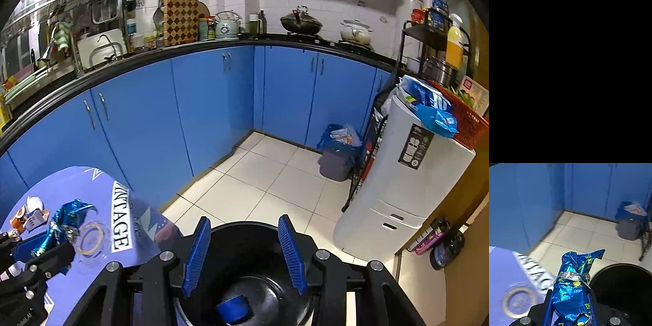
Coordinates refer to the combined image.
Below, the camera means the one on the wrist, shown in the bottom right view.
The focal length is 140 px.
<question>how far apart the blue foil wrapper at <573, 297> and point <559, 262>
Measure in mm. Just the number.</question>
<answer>957</answer>
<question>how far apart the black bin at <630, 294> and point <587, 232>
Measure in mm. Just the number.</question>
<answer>941</answer>
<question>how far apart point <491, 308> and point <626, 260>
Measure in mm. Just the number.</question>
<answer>1048</answer>
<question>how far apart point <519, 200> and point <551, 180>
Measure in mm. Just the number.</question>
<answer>411</answer>
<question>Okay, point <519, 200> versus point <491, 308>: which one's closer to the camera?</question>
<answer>point <491, 308></answer>
